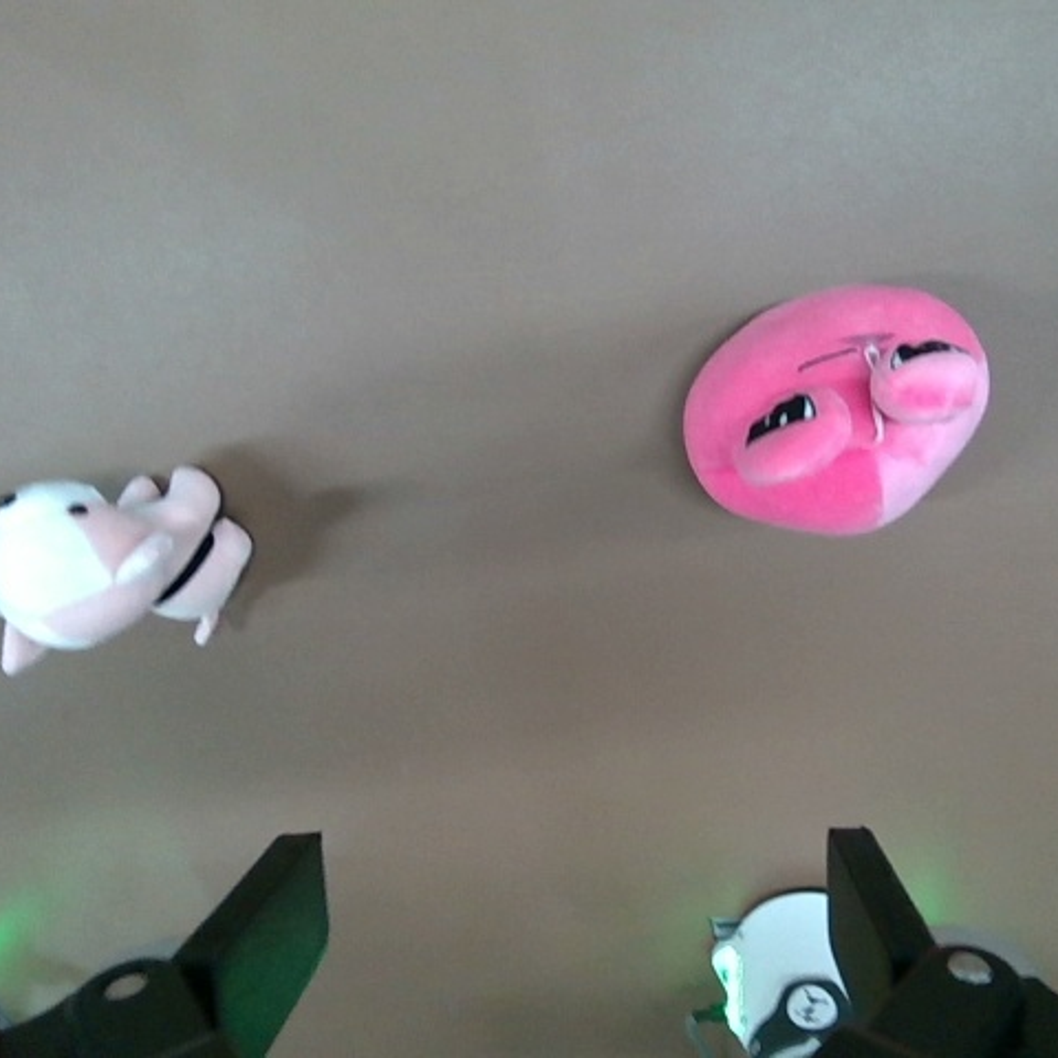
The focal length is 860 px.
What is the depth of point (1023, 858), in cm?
72.7
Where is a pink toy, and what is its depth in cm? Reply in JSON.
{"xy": [836, 406], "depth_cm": 43.4}
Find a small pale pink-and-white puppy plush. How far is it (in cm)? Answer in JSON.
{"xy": [82, 563], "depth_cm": 57.1}
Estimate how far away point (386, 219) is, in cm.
60.5
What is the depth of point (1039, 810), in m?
0.71
